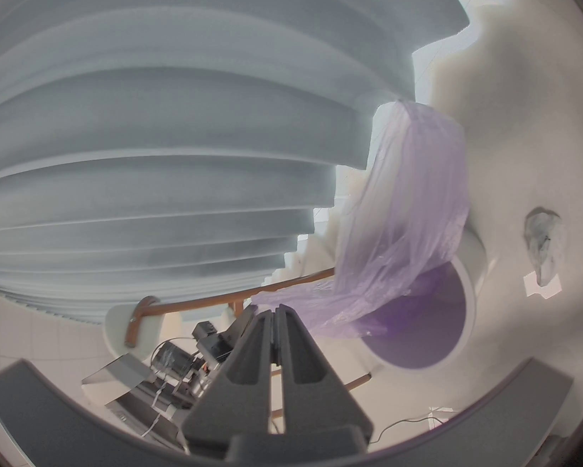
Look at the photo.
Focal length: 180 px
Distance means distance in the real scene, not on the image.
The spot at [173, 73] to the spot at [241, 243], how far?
Approx. 0.60 meters
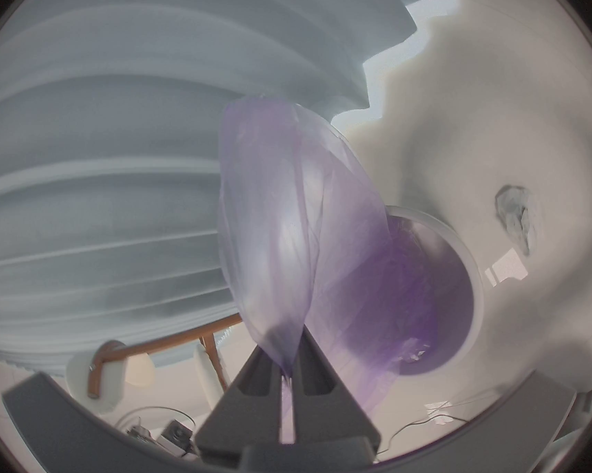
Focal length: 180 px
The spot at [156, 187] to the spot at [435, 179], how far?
Approx. 0.54 meters
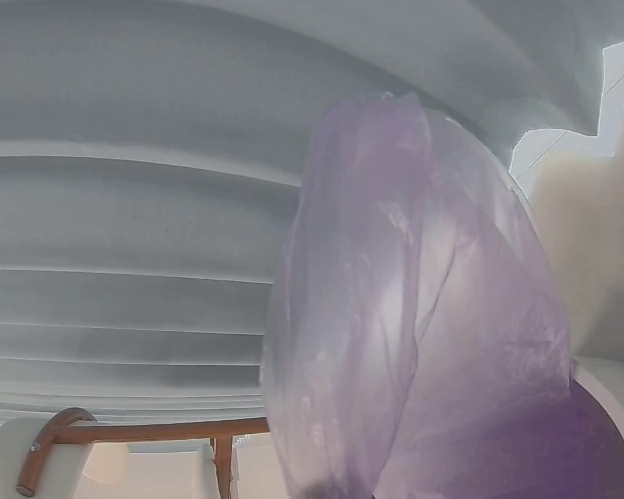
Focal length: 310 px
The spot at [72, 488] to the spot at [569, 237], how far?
Approx. 0.74 meters
